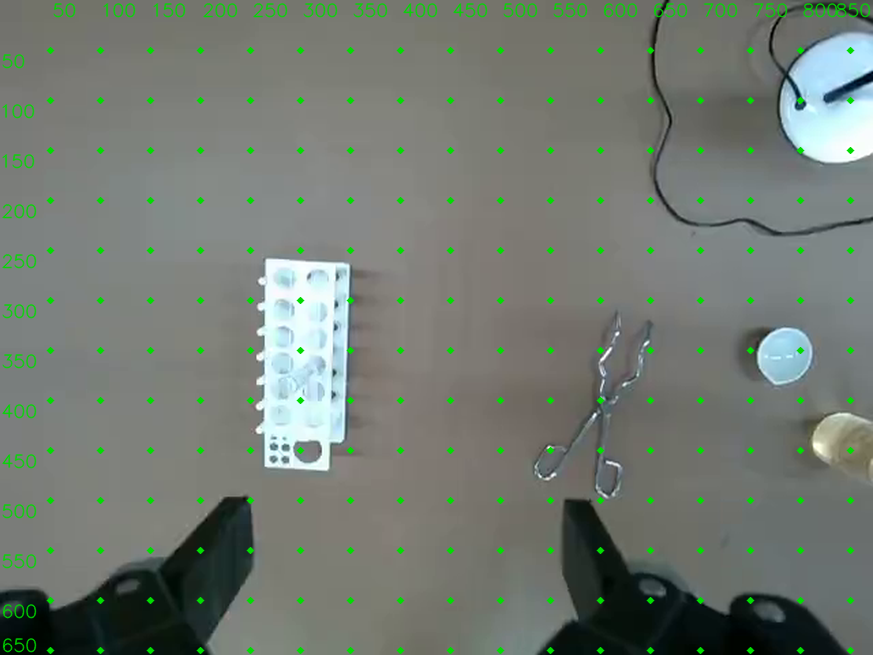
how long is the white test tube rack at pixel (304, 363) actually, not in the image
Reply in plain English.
220 millimeters, roughly.

